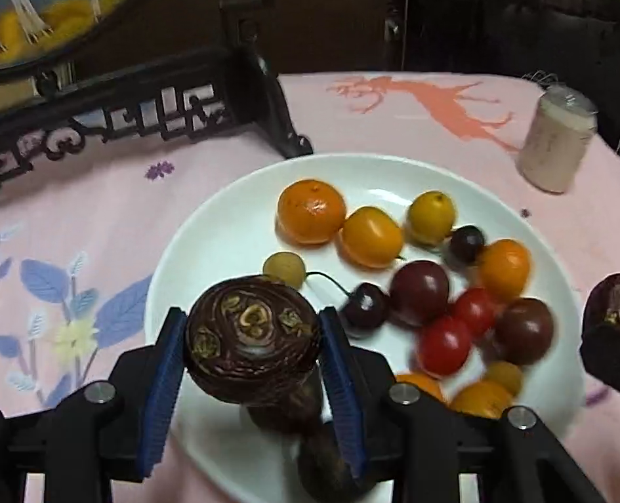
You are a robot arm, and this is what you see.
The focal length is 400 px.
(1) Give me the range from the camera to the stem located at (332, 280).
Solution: around 25.2 centimetres
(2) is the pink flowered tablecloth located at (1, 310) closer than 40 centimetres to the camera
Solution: yes
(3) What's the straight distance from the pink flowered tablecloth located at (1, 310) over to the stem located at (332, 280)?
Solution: around 22.4 centimetres
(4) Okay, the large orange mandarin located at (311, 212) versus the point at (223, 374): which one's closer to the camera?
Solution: the point at (223, 374)
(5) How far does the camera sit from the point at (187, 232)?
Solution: around 23.4 centimetres
